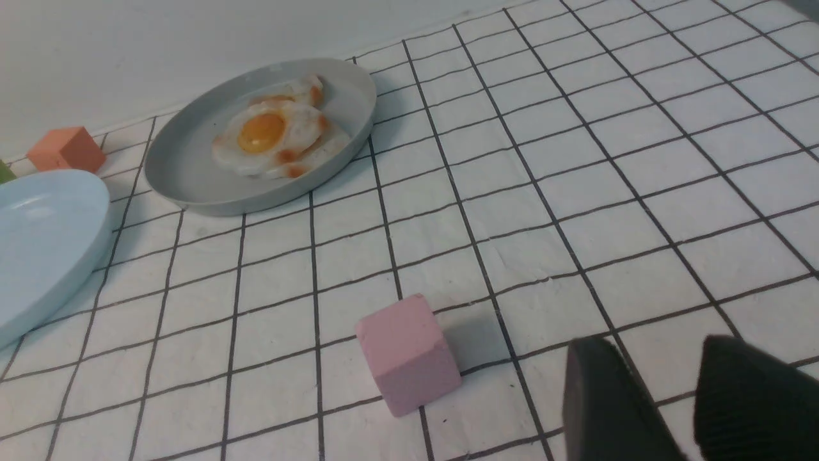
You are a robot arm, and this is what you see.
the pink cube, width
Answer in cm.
about 3 cm
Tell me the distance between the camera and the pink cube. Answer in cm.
about 25 cm
